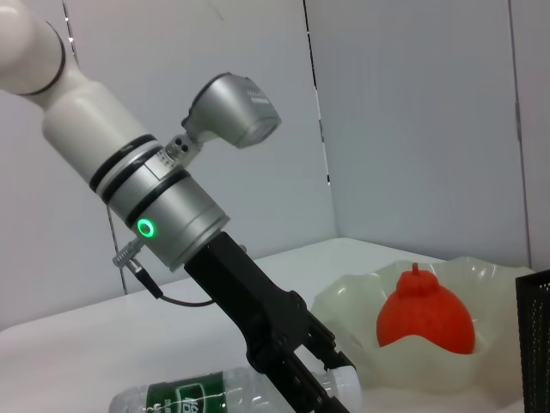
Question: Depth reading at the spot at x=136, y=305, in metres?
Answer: About 0.768m

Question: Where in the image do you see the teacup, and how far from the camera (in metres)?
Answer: Not in the image

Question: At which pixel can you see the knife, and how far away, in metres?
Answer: Not found

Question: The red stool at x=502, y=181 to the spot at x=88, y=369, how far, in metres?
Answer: Red stool not found

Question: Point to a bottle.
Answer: x=202, y=397

